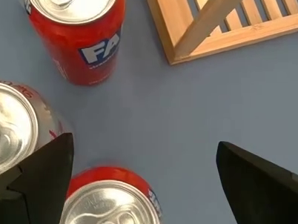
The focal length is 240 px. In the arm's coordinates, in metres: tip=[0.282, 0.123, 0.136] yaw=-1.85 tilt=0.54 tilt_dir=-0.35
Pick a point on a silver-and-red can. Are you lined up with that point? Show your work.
Silver-and-red can: pixel (107, 210)
Going straight down, the gripper lands at: (131, 153)
Error right in the picture ≈ -0.019 m
Error up in the picture ≈ -0.031 m
Picture right, in the arm's axes = (cos(yaw), sin(yaw)) = (cos(-1.85), sin(-1.85)) = (-0.276, -0.961)
Picture up, in the arm's axes = (-sin(yaw), cos(yaw)) = (0.961, -0.276)
Move = error right × picture right + error up × picture up = -0.019 × (-0.276, -0.961) + (-0.031) × (0.961, -0.276) = (-0.025, 0.027) m
New position = tip + move = (0.282, 0.123) + (-0.025, 0.027) = (0.257, 0.150) m
Distance to move = √((-0.025)² + 0.027²) = 0.037 m
Lined up (within 0.02 m)? 0.037 ≥ 0.02, so no
